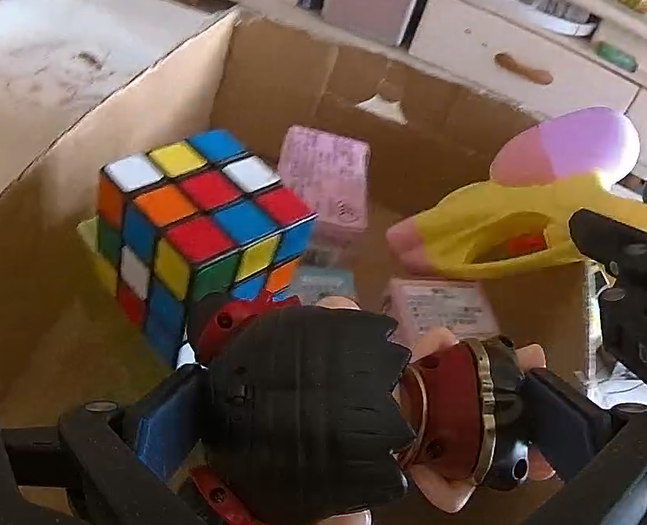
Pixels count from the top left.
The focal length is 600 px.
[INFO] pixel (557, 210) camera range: 21.8 centimeters.
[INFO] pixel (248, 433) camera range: 11.3 centimeters.
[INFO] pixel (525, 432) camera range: 11.9 centimeters.
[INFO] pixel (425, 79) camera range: 32.6 centimeters.
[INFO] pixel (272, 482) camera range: 11.1 centimeters.
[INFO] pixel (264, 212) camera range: 17.3 centimeters.
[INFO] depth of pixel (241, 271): 16.8 centimeters.
